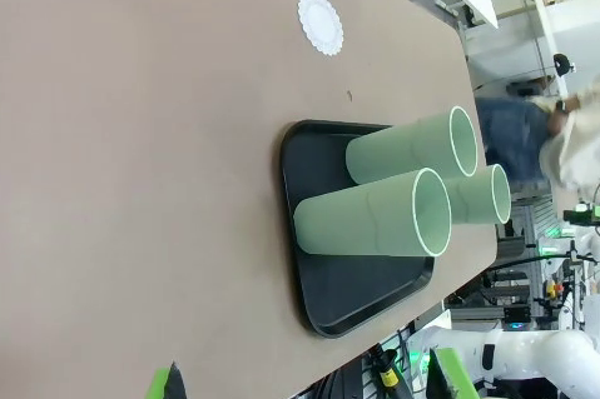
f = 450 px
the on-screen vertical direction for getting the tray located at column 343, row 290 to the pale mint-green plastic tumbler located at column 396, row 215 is up
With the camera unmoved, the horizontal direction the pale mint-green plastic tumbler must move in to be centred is left.
